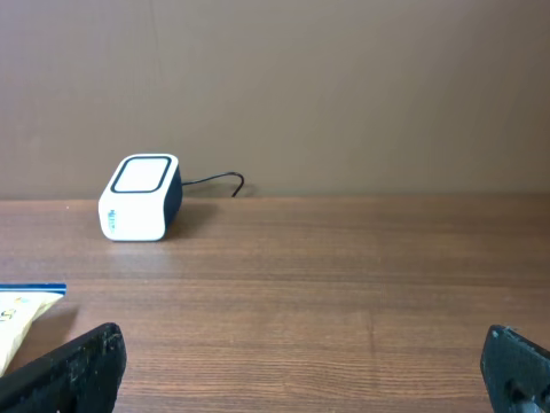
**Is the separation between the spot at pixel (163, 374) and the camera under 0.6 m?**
Yes

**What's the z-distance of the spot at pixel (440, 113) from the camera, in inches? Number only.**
22.0

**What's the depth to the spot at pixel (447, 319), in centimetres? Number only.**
34.5

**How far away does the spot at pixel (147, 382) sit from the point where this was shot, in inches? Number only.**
12.1

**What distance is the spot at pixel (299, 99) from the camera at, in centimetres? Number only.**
57.4

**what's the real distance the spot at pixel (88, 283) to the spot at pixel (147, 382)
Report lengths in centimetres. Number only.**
17.8

